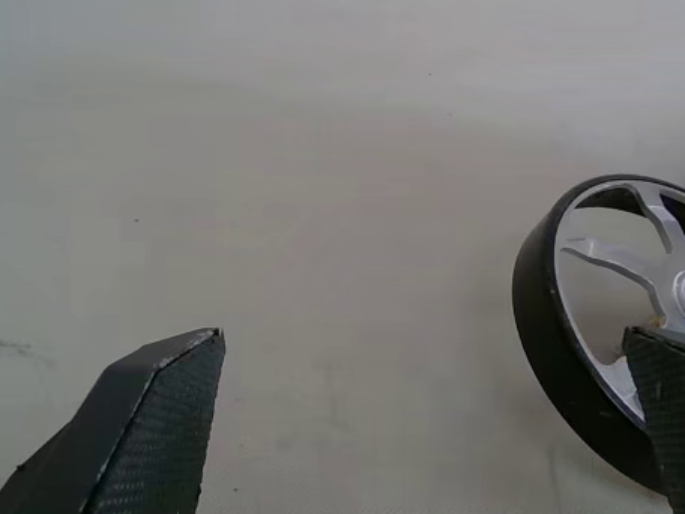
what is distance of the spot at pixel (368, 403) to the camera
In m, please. 0.145 metres or so.
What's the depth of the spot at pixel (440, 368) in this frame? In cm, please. About 15.3 centimetres.
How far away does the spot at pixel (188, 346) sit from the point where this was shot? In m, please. 0.087 metres or so.
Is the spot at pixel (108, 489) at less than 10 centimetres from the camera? Yes.
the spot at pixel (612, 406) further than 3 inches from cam Yes.
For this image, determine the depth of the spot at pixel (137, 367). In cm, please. Its depth is about 7.6 centimetres.
